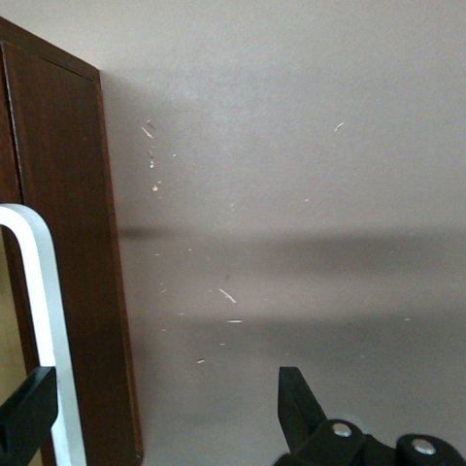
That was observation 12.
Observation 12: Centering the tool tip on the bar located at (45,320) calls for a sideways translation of 2.0 in left.
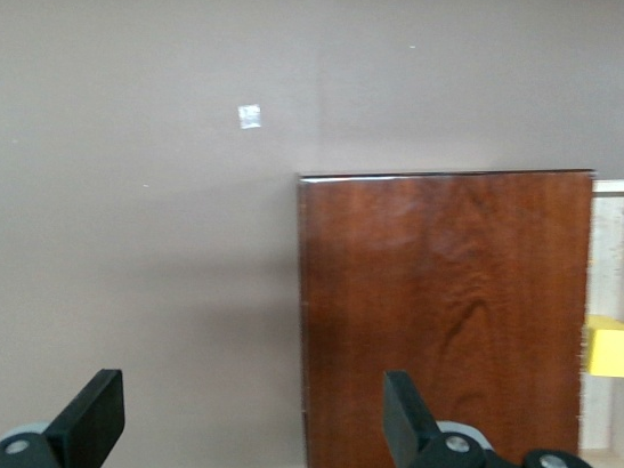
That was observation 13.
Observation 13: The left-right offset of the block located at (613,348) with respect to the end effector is 13.6 in right.
